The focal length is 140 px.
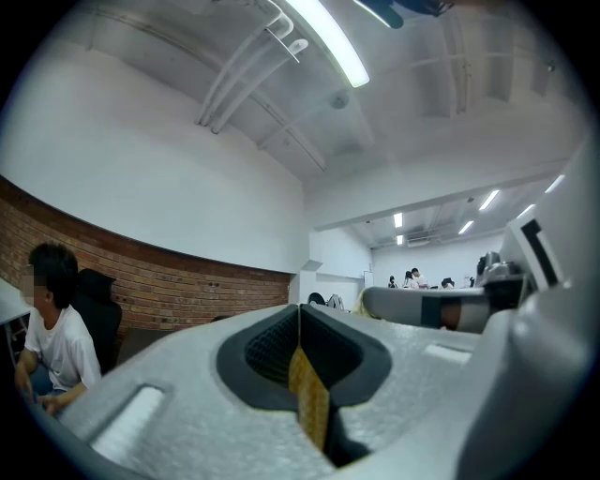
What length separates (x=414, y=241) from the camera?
4966 millimetres

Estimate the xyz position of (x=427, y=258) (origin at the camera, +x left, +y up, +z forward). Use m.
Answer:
(-5.249, -0.867, 4.632)

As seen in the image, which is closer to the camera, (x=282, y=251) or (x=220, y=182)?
(x=220, y=182)

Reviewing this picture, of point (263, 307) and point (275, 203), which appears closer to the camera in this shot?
point (263, 307)

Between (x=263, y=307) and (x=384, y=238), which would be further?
(x=384, y=238)

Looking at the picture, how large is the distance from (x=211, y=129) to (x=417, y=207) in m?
2.668

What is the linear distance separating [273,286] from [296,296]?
0.381 meters

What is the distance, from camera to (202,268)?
1.176 m

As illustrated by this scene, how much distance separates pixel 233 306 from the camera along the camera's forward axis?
53.09 inches

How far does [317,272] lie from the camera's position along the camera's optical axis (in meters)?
2.518

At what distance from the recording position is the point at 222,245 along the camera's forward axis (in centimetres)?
125.7

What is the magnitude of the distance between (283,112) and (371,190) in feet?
5.197

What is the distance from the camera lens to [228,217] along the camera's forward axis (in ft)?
4.403

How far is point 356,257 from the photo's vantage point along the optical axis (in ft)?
14.715

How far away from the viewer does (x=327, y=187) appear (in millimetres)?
2223

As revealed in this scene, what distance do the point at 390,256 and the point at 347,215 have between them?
5.027 m

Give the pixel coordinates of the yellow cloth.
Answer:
(309, 402)

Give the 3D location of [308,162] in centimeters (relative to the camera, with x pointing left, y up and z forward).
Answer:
(-14.1, 122.2, 215.4)
